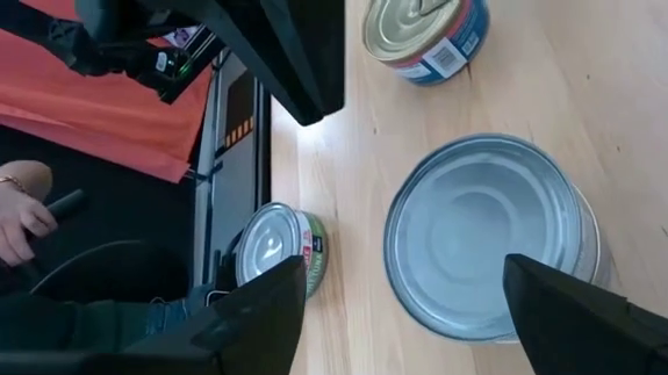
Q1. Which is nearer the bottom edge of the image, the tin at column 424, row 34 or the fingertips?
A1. the fingertips

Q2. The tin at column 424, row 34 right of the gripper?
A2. yes

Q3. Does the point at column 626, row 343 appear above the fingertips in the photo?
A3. no

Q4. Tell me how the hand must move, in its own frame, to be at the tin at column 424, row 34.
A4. right: 25 mm, up: 75 mm, forward: 171 mm

